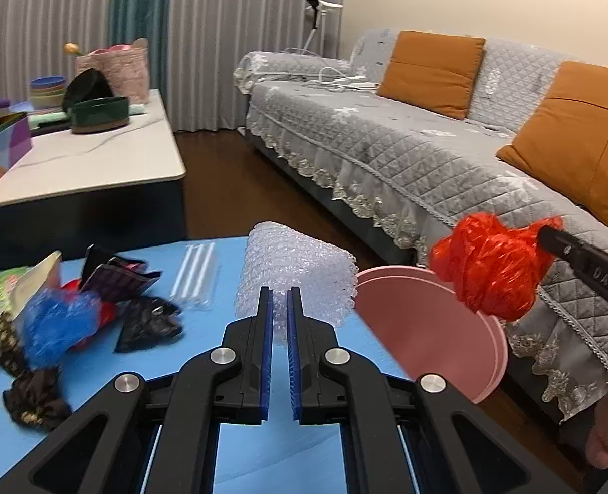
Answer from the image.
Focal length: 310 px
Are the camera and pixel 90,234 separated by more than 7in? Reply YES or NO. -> YES
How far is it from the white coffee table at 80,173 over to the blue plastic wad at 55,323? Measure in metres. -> 0.22m
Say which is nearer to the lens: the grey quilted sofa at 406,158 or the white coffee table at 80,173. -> the white coffee table
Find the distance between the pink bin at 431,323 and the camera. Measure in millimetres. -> 463mm
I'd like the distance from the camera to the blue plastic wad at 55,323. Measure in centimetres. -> 18cm
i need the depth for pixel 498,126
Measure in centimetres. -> 96cm
